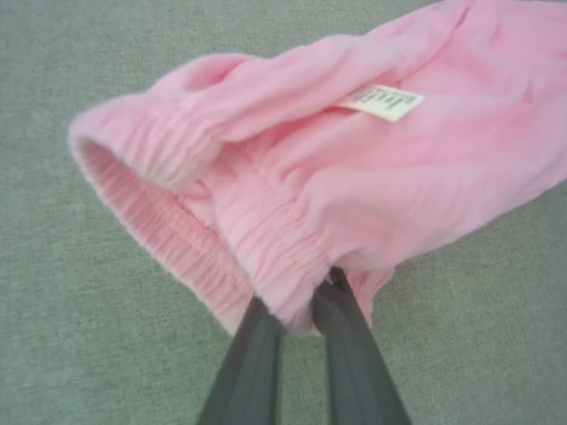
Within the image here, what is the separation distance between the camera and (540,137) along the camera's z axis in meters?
0.148

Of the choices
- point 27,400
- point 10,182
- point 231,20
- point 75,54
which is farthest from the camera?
point 231,20

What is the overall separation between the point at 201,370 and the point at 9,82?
16.5 cm

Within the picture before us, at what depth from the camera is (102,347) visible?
121mm

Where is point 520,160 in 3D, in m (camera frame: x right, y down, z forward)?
(0.124, -0.027, 0.139)

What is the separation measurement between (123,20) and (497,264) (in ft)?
0.853

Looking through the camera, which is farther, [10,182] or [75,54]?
[75,54]

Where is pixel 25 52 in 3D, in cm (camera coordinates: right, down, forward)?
(-13.4, -8.3, 15.5)

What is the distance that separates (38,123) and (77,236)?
0.061 metres

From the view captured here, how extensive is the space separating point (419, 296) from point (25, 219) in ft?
0.602

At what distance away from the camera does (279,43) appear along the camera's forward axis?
0.181 metres

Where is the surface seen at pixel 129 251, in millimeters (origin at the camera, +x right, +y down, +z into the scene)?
(-65, 17, 131)

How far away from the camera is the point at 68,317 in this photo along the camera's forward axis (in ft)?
0.399

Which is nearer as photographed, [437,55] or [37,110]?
[37,110]

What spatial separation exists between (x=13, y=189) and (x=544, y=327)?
0.283m

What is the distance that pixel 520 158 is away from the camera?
0.456ft

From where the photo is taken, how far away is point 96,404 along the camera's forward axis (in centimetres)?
11.6

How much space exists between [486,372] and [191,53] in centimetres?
24.0

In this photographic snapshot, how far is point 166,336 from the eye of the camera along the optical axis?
0.124m

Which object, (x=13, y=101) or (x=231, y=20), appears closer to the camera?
(x=13, y=101)

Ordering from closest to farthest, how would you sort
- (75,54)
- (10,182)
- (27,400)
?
(27,400) → (10,182) → (75,54)

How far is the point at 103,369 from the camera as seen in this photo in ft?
0.389

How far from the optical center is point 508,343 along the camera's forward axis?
0.150 m
